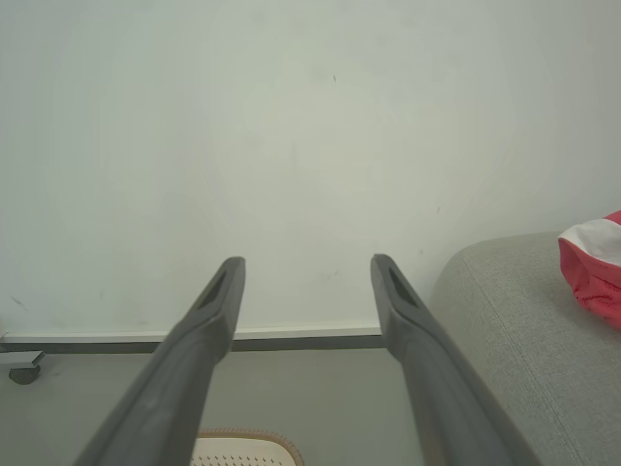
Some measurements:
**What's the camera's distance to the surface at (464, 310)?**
398 millimeters

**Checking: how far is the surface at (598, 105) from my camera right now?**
483 millimeters

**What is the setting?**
Indoors, facing a plain wall

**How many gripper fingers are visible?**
There are two gripper fingers.

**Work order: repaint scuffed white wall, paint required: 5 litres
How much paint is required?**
5 litres

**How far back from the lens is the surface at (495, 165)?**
538 millimeters

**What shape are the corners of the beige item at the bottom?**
Rounded

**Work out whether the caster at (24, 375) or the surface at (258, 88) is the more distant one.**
the caster at (24, 375)

